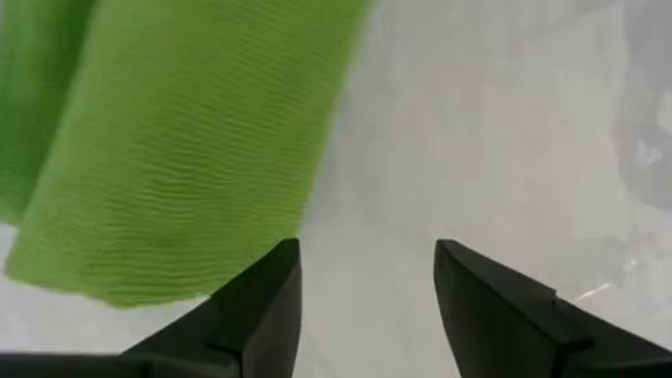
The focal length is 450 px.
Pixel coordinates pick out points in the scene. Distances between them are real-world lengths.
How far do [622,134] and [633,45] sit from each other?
4.2cm

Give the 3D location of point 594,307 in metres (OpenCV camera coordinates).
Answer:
(0.134, 0.061, 0.232)

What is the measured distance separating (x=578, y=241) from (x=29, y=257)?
8.96 inches

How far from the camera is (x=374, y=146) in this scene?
7.16 inches

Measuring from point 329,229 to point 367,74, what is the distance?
0.207ft

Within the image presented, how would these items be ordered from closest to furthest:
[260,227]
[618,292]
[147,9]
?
1. [147,9]
2. [260,227]
3. [618,292]

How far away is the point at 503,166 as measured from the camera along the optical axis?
201 millimetres

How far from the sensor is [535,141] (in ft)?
0.670

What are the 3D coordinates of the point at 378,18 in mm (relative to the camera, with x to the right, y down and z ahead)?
(16, -66, 174)

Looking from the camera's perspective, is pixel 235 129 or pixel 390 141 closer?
pixel 235 129

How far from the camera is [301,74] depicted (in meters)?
0.144

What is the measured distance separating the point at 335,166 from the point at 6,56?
4.44 inches

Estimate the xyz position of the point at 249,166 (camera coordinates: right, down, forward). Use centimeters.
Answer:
(-2.7, -0.7, 14.1)

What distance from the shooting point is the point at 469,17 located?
0.186 m

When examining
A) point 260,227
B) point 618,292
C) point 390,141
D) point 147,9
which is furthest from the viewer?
point 618,292

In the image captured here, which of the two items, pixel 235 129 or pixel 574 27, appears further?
pixel 574 27

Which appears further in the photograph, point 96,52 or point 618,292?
point 618,292

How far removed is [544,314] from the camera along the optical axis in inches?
2.72

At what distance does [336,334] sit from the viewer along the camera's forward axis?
189 millimetres

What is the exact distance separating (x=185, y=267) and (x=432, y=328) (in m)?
0.118

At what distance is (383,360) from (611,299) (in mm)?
130

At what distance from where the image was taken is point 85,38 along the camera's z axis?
0.138 meters

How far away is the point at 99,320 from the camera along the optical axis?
0.159 m
